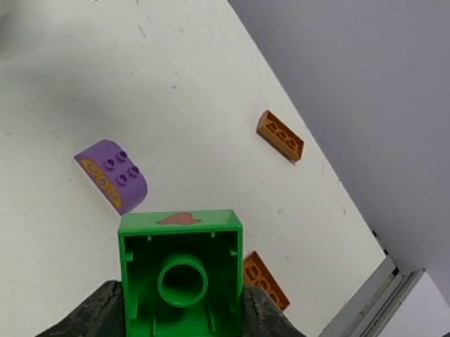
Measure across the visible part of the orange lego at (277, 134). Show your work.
Physical size ≈ 6.6 cm
Opposite edges: (261, 120), (302, 155)
Size in the image = √((302 − 261)² + (155 − 120)²) = 54 px
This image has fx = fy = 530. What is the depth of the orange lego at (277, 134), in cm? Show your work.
Distance = focal length × physical size / size in the image = 530 × 6.6 / 54 = 64.8 cm
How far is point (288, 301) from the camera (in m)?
0.520
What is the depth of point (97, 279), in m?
0.407
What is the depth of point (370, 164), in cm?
71.7
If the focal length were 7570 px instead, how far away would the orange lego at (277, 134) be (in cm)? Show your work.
Distance = focal length × physical size / size in the image = 7570 × 6.6 / 54 = 925.2 cm
